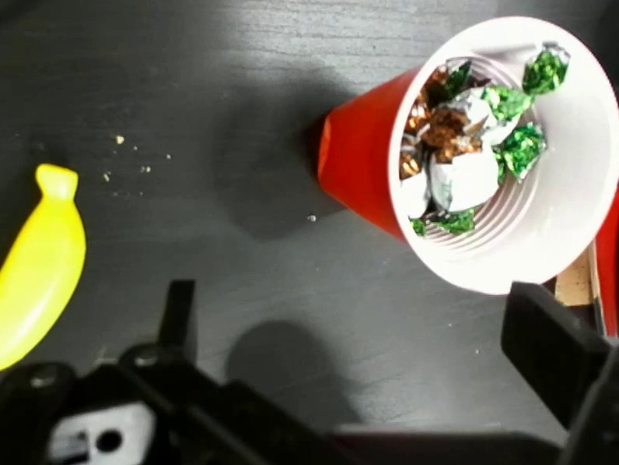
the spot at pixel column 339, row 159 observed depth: 22.2 centimetres
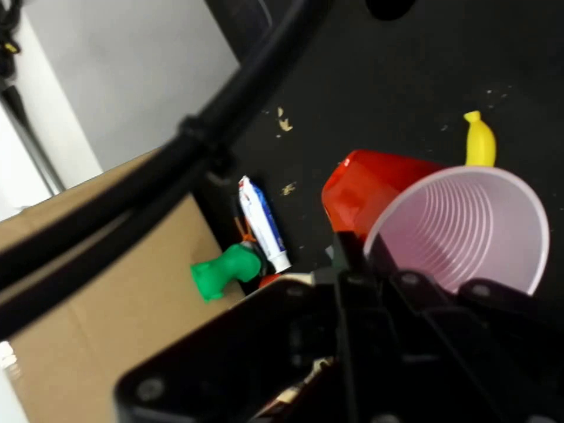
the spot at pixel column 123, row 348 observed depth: 75.0 centimetres
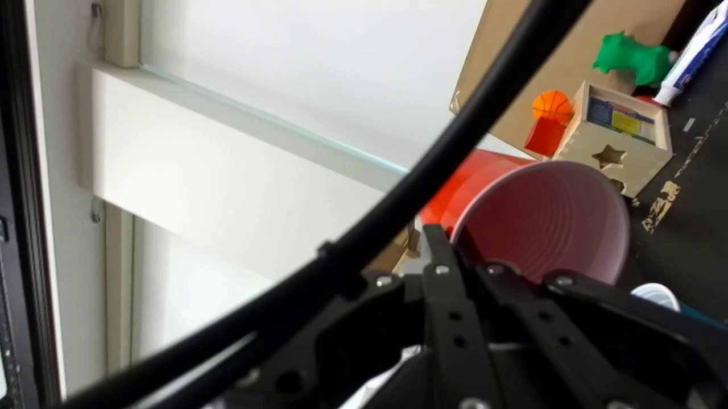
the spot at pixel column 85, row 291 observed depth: 239.2 centimetres
